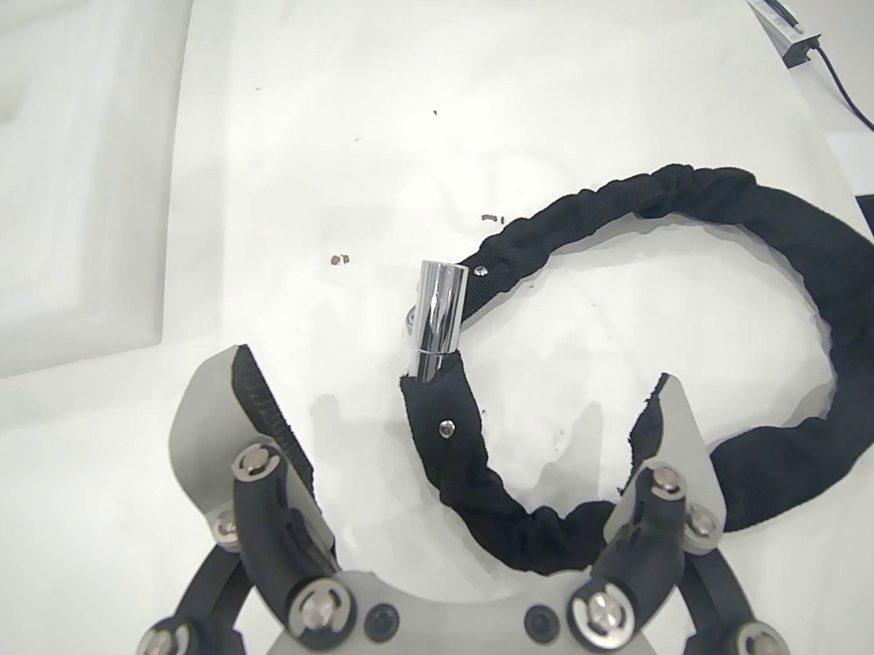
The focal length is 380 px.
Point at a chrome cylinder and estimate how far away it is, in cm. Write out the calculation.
Position in the image: (435, 335)
Edges: (429, 380), (444, 263)
Span in the image = √((444 − 429)² + (380 − 263)²) = 118 px
Physical span ≈ 4.4 cm
Depth = focal length × physical span ÷ span in the image = 380 × 4.4 ÷ 118 = 14.2 cm
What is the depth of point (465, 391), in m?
0.146
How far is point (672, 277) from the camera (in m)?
0.181
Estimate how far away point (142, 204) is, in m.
0.184
